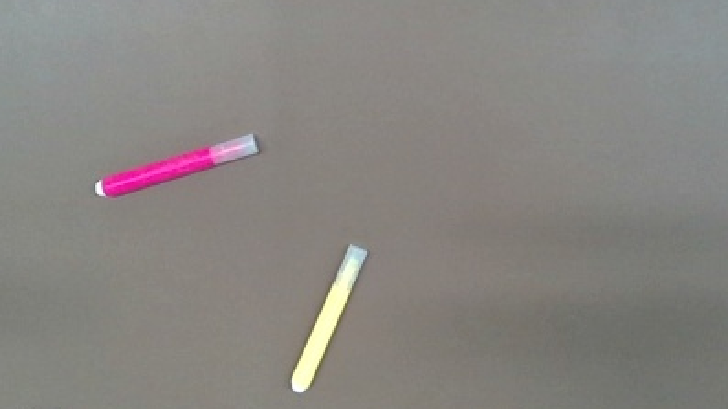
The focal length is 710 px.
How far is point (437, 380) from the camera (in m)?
0.59
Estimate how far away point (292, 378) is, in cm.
59.6
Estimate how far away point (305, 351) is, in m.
0.59
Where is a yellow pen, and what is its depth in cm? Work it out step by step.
Pixel: (327, 318)
Endpoints: (296, 390), (360, 248)
Size in pixels = √((360 − 296)² + (390 − 248)²) = 156 px
Real size ≈ 13.3 cm
Distance = focal length × real size / size in pixels = 710 × 13.3 / 156 = 60.5 cm
